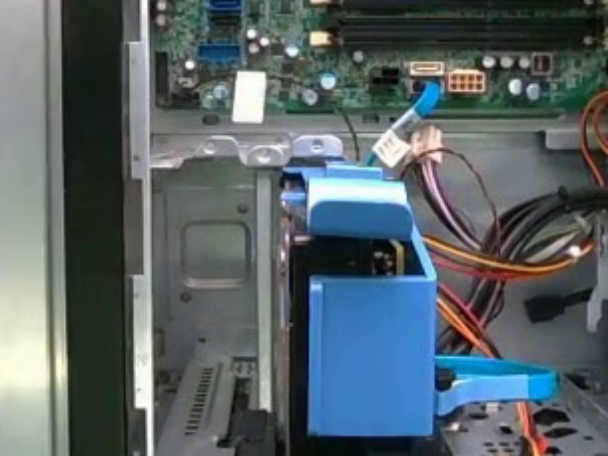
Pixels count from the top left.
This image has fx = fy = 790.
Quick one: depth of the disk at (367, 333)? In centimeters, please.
Approximately 12.2 cm.
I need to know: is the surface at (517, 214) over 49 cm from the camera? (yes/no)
no
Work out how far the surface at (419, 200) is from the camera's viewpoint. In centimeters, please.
40.6 cm.
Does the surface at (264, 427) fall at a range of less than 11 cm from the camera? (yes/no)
no
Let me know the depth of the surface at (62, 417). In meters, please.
Estimated at 0.441 m.
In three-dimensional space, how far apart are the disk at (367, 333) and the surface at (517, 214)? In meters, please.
Approximately 0.278 m.
